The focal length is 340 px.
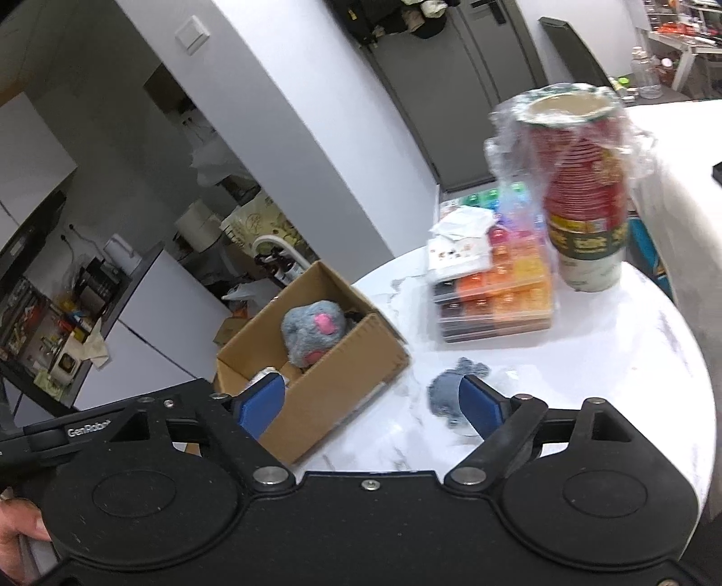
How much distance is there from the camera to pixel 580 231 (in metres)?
0.27

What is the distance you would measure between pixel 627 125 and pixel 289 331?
1.434ft

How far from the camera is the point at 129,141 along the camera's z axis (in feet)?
5.46

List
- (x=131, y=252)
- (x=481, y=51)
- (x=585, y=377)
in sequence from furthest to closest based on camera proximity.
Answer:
(x=131, y=252) → (x=481, y=51) → (x=585, y=377)

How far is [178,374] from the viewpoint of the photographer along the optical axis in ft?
5.01

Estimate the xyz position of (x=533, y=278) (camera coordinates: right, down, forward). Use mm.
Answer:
(159, -20, 304)

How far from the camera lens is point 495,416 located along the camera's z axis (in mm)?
97

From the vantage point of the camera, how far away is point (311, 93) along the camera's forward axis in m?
0.85

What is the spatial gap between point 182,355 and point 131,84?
1.70 metres

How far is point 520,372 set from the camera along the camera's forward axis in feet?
1.03

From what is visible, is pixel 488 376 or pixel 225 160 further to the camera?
pixel 225 160

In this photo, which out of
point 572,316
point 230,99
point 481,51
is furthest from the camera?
point 481,51

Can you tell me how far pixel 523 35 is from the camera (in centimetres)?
108.4

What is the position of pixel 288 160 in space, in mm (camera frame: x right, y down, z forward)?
(-233, -393, 882)

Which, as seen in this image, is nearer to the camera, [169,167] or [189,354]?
[189,354]

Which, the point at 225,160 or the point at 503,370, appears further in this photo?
the point at 225,160

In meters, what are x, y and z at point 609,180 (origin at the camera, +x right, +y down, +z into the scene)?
(0.203, -0.101, 0.221)

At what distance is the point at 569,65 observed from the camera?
1.06m

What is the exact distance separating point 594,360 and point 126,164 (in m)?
2.60

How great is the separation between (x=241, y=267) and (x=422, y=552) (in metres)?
1.94

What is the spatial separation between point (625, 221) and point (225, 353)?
1.649ft

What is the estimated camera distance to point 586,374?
0.27m

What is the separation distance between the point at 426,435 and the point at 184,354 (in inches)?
64.88
